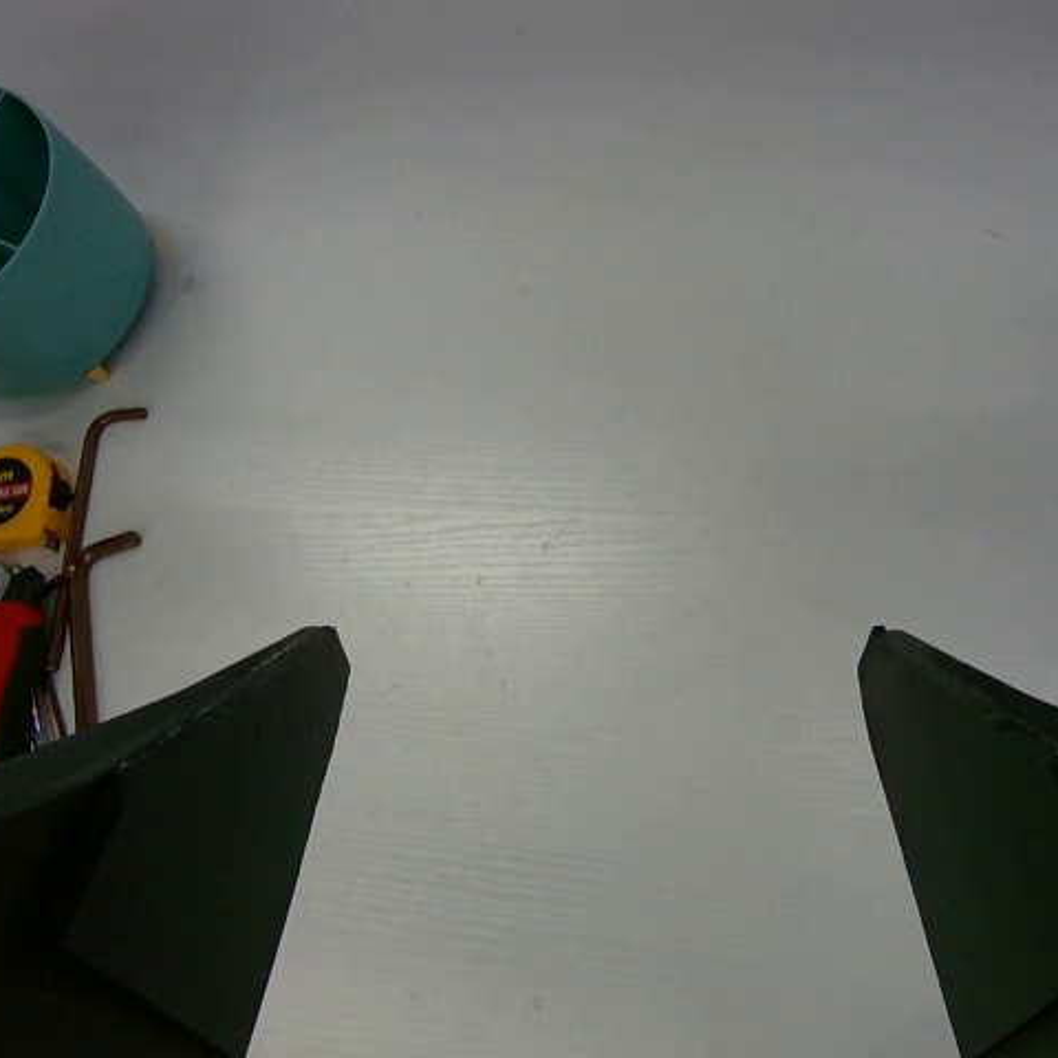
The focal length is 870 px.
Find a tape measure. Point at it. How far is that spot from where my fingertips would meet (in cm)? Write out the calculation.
Where the fingertips would meet: at (596, 647), depth ≈ 14.9 cm
Tape measure: at (14, 497), depth ≈ 45.4 cm
Forward = object depth − fingertip depth = 45.4 − 14.9 = 30.5 cm
Right of the fingertips ≈ -30.7 cm
Down from the fingertips ≈ -3.6 cm
Distance = √(forward² + right² + down²) = √(30.5² + (-30.7)² + (-3.6)²) = 43.4 cm
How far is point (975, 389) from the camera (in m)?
0.399
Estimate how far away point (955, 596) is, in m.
0.372
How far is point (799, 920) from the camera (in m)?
0.346
